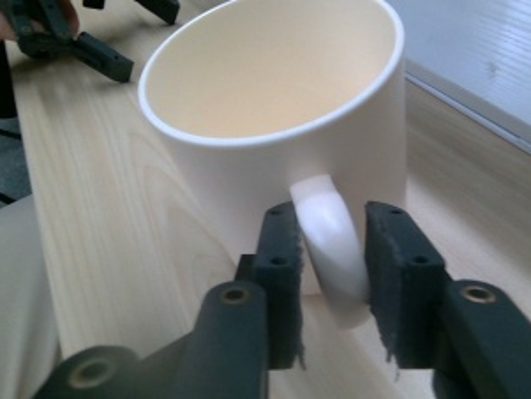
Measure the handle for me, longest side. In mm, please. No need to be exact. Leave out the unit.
38
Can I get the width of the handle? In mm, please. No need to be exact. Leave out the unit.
11
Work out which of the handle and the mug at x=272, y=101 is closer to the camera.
handle
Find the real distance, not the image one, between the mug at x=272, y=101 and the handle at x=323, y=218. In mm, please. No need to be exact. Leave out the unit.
113
